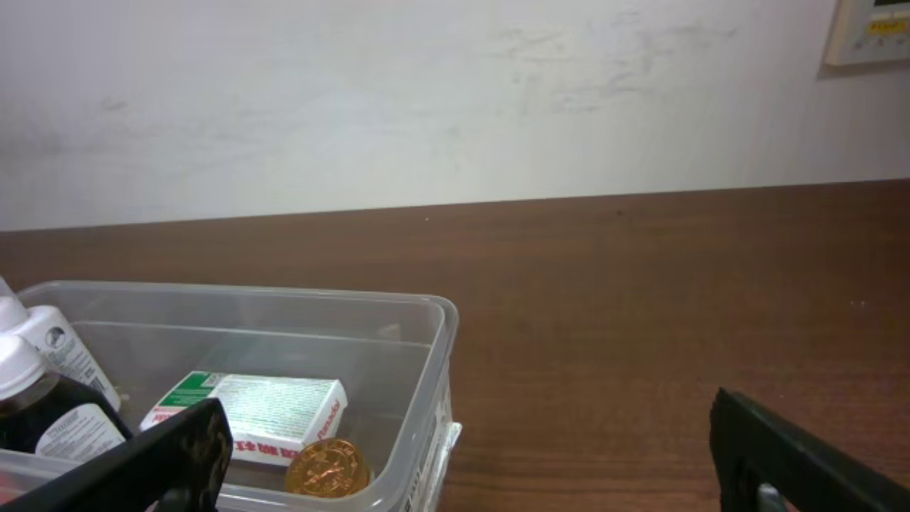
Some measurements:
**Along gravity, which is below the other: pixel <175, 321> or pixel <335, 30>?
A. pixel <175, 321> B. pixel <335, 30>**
A.

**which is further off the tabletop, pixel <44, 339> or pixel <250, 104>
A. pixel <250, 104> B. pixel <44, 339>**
A.

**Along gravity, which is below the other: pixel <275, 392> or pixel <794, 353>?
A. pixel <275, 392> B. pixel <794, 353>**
B.

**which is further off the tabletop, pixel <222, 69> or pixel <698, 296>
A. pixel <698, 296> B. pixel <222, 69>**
B.

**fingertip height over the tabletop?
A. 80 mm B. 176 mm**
B.

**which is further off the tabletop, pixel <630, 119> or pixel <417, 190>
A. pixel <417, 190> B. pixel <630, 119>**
B.

